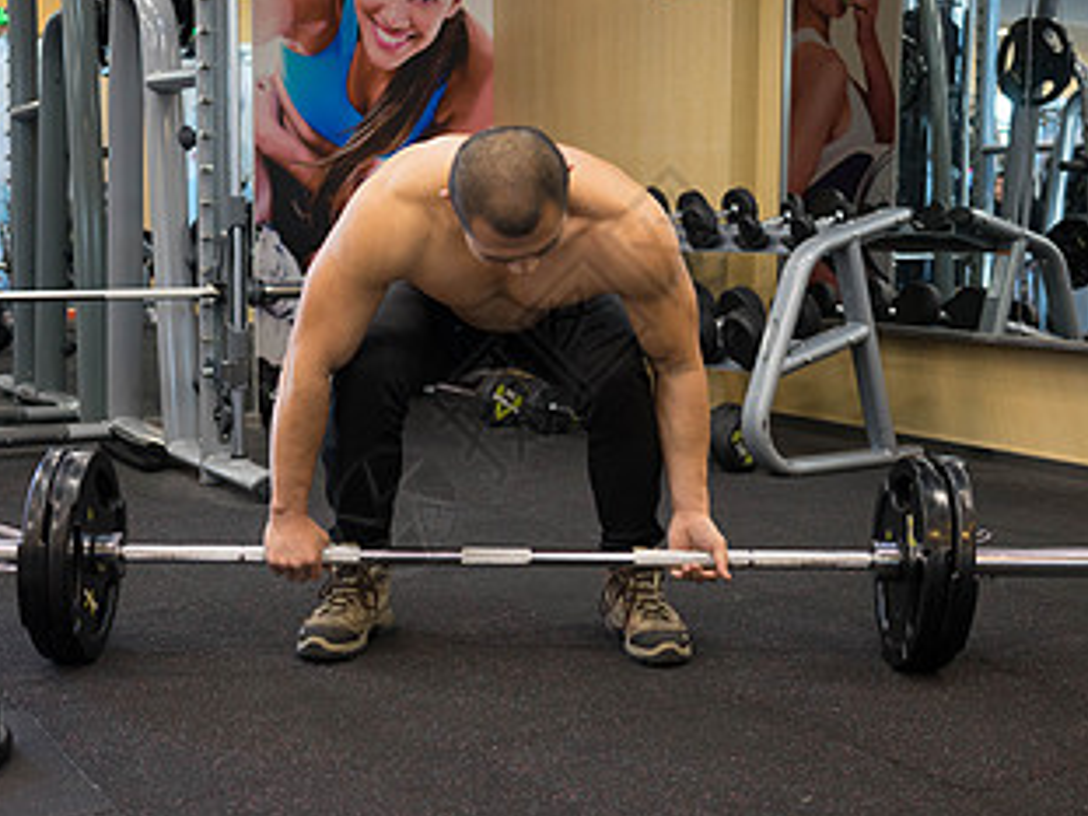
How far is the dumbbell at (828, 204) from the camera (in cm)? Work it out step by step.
Edges: (803, 204), (854, 204)
Physical size: about 15.0 cm
Size in the image = 854 - 803 = 51 px
Focal length: about 1420 px
Depth = focal length * physical size / size in the image = 1420 * 15.0 / 51 = 417.6 cm
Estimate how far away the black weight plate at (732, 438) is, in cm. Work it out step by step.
Edges: (718, 404), (737, 473)
Physical size: about 18.2 cm
Size in the image = sqrt((737 - 718)^2 + (473 - 404)^2) = 72 px
Depth = focal length * physical size / size in the image = 1420 * 18.2 / 72 = 358.9 cm
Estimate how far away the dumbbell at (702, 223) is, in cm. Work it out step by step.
Edges: (688, 190), (710, 249)
Physical size: about 17.4 cm
Size in the image = sqrt((710 - 688)^2 + (249 - 190)^2) = 63 px
Depth = focal length * physical size / size in the image = 1420 * 17.4 / 63 = 392.2 cm
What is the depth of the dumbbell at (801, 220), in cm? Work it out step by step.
Edges: (788, 194), (801, 243)
Physical size: about 12.9 cm
Size in the image = sqrt((801 - 788)^2 + (243 - 194)^2) = 51 px
Depth = focal length * physical size / size in the image = 1420 * 12.9 / 51 = 359.2 cm
